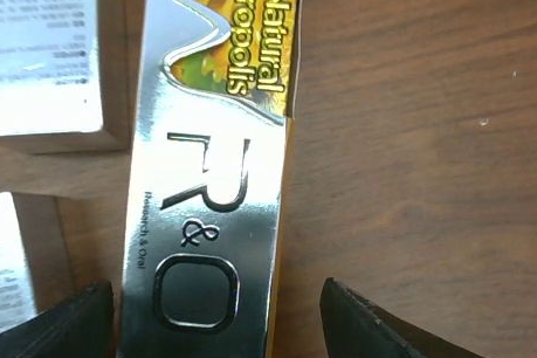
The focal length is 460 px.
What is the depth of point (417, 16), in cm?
17.3
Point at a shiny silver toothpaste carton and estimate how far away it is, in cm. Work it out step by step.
Pixel: (219, 60)
Endpoints: (132, 154), (283, 167)
Apparent size = sqrt((283 - 132)^2 + (167 - 154)^2) = 152 px
Physical size ≈ 4.6 cm
Depth = focal length * physical size / apparent size = 460 * 4.6 / 152 = 13.9 cm
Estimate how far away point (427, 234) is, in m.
0.176
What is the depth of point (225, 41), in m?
0.138
